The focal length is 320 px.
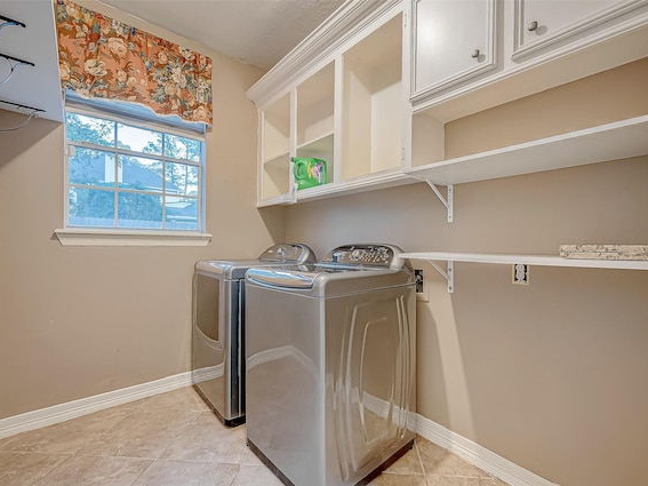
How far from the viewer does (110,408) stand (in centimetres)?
208

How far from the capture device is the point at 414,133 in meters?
1.54

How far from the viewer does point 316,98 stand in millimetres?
2398

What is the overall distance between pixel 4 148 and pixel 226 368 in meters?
1.74

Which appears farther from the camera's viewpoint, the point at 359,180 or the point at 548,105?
the point at 359,180

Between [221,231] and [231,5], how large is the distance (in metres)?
1.54

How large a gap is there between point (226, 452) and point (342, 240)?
1.45 metres

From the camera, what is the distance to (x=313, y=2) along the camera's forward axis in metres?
1.99

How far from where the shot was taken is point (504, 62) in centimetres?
118

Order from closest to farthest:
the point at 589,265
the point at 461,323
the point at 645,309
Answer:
1. the point at 589,265
2. the point at 645,309
3. the point at 461,323

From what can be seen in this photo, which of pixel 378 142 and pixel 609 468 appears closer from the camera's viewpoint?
pixel 609 468

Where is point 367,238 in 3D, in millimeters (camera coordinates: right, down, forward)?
(290, -31, 2156)

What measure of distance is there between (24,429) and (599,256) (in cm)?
286

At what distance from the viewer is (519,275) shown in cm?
146

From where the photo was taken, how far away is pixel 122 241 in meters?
2.16

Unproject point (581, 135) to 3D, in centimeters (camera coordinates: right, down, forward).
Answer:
(77, -32, 97)

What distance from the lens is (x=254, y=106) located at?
276cm

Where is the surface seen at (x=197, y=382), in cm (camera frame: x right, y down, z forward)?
(-92, 100, 231)

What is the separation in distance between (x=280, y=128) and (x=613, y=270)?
2.39 meters

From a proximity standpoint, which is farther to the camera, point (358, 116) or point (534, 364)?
point (358, 116)

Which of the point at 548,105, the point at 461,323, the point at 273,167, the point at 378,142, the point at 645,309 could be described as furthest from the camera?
the point at 273,167

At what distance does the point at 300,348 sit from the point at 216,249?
1502 millimetres

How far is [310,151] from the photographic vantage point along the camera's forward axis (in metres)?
2.35
